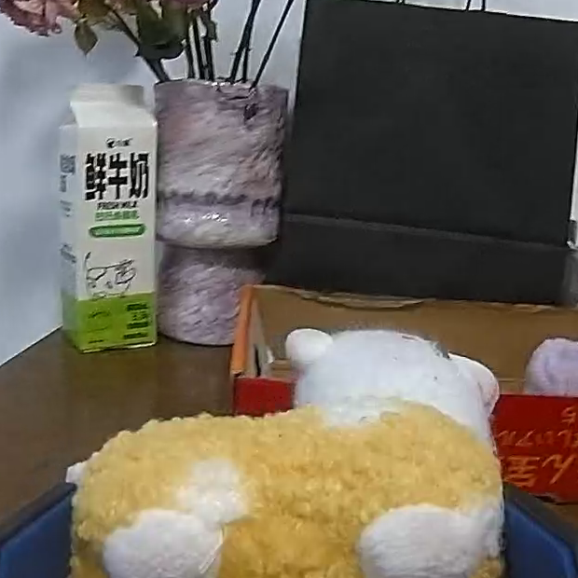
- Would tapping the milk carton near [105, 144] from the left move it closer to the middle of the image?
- Yes
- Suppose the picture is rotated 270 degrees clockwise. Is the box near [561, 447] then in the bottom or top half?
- Top
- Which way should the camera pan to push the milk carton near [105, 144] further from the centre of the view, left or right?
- Right
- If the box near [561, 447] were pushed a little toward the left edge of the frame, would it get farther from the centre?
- No
